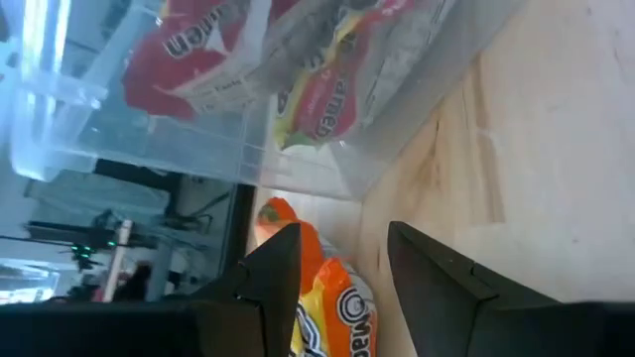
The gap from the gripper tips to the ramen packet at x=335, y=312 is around 3 centimeters.
